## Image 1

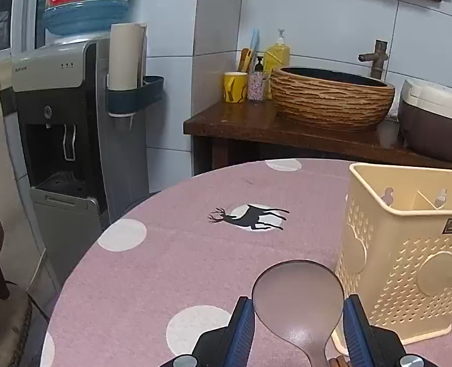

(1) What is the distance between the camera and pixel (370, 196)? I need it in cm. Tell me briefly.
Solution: Pixel (370, 196) sits about 17.9 cm away.
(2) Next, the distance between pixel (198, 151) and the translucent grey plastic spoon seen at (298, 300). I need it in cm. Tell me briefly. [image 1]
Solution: About 89.4 cm.
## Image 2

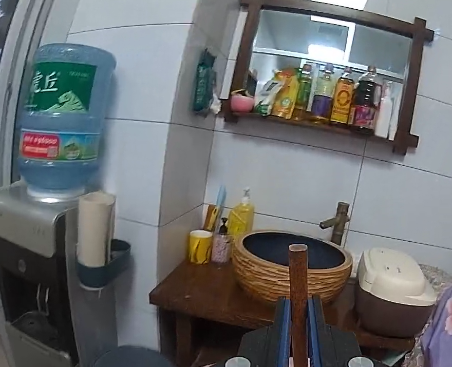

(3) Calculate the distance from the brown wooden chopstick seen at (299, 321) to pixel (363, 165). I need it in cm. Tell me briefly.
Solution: Roughly 113.2 cm.
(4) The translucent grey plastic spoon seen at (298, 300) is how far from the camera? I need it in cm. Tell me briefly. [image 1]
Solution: Close to 12.8 cm.
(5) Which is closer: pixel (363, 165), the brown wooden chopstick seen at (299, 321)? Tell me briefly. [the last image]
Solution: The brown wooden chopstick seen at (299, 321) sits closer.
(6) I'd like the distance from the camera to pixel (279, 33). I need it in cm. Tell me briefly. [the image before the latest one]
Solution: Around 109.0 cm.
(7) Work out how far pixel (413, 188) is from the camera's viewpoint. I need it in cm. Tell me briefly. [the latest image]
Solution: Approximately 107.5 cm.
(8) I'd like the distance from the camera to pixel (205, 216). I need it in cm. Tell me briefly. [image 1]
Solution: It's 44.0 cm away.
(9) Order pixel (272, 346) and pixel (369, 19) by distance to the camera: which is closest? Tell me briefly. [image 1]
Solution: pixel (272, 346)
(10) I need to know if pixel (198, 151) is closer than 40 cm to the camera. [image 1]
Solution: No.
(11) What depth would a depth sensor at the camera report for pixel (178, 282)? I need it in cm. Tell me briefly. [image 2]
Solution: Its depth is about 96.6 cm.
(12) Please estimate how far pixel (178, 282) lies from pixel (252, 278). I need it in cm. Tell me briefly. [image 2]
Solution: It comes to 25.7 cm.
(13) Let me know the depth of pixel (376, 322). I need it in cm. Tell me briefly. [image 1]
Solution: About 21.5 cm.
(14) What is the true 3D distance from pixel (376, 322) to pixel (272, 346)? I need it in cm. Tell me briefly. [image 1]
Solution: approx 9.3 cm
